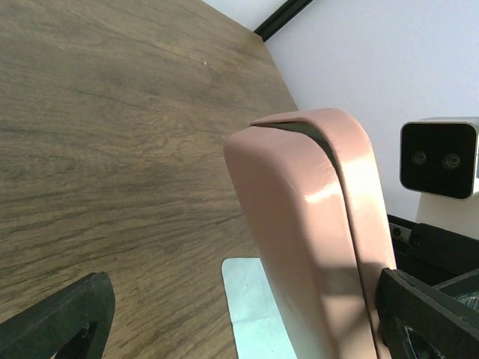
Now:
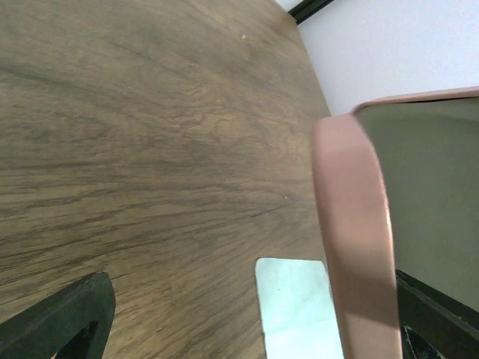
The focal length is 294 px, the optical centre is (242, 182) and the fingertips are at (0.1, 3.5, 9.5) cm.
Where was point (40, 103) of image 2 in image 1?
[17, 150]
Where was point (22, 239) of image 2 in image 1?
[7, 257]
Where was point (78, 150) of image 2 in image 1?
[50, 183]
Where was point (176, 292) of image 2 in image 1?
[143, 291]
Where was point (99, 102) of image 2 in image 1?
[66, 142]
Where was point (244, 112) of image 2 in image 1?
[207, 131]
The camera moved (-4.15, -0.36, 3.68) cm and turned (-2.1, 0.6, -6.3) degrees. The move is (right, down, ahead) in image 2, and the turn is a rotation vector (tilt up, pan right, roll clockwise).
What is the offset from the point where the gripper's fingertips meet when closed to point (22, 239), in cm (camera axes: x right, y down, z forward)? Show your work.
Same point in image 1: (7, 257)
Lens distortion: small
With the camera's turn undone = (7, 257) rotated by (2.1, -0.6, 6.3) degrees = (-3, 220)
Shift in x = -3 - 22 = -25 px
Pixels from centre = -3 - 242 = -245 px
Depth = (focal length * move right - pixels from centre * move ahead) / shift = (294 * (-4.15) - (-245) * 3.68) / (-25) = (-1220.1 - (-901.6)) / (-25) = -318.5 / (-25) = 12.7 cm
Right of the camera ~ -9.7 cm
Down from the camera ~ 2.5 cm
From the fingertips = (right, down, depth) - fingertips = (-9.7, 2.5, 12.7) - (0.1, 3.5, 9.5) = (-9.8, -1.0, 3.2) cm
Would the fingertips close on that exact spot? no
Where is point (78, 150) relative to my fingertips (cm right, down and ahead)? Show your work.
Same point in image 1: (50, 183)
Lens distortion: small
With the camera's turn undone = (50, 183) rotated by (2.1, -0.6, 6.3) degrees = (47, 151)
Shift in x = 47 - 78 = -31 px
Pixels from centre = 47 - 242 = -195 px
Depth = (focal length * move right - pixels from centre * move ahead) / shift = (294 * (-4.15) - (-195) * 3.68) / (-31) = (-1220.1 - (-717.6)) / (-31) = -502.5 / (-31) = 16.2 cm
Right of the camera = (x - centre x) * depth / focal length = (78 - 242) * 16.2 / 294 = -9.0 cm
Down from the camera = (y - centre y) * depth / focal length = (150 - 182) * 16.2 / 294 = -1.8 cm
From the fingertips = (right, down, depth) - fingertips = (-9.0, -1.8, 16.2) - (0.1, 3.5, 9.5) = (-9.1, -5.3, 6.7) cm
Would the fingertips close on that exact spot? no
